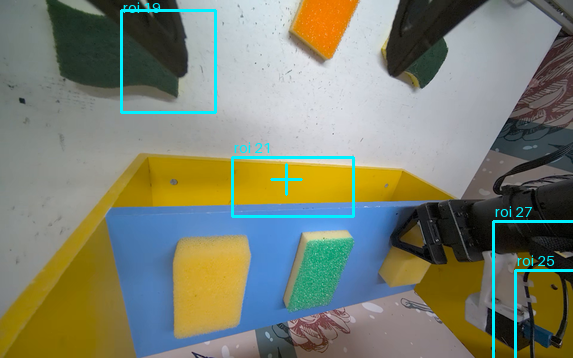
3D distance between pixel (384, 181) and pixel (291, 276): 302 millimetres
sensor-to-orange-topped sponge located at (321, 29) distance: 272 millimetres
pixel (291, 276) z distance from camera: 268 millimetres
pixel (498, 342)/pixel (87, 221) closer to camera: pixel (87, 221)
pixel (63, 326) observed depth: 121 millimetres
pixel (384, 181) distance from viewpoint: 449 millimetres
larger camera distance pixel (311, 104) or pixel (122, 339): pixel (311, 104)
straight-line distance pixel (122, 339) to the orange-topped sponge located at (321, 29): 412 millimetres
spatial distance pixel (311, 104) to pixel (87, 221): 302 millimetres
